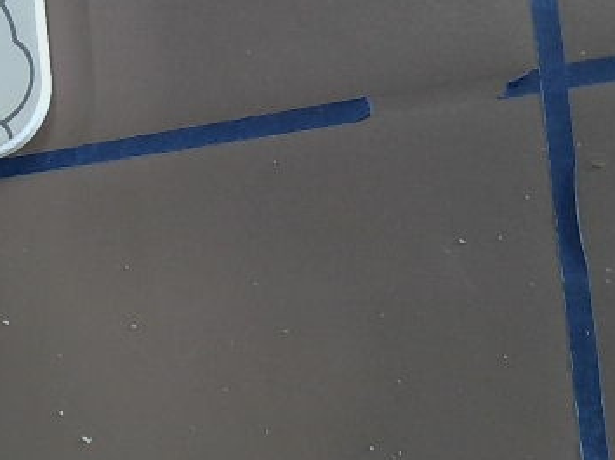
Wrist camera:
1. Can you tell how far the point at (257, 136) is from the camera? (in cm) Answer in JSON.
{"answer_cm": 35.7}
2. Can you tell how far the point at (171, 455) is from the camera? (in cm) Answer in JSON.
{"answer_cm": 35.1}
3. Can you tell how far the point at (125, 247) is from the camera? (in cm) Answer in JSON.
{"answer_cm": 36.5}
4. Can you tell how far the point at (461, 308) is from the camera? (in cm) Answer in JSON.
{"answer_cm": 33.2}
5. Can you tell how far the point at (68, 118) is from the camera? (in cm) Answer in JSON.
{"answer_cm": 37.6}
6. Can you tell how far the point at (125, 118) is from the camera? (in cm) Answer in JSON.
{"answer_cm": 37.0}
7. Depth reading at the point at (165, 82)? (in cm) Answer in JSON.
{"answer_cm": 36.8}
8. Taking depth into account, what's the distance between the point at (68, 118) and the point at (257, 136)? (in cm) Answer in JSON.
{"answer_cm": 9.5}
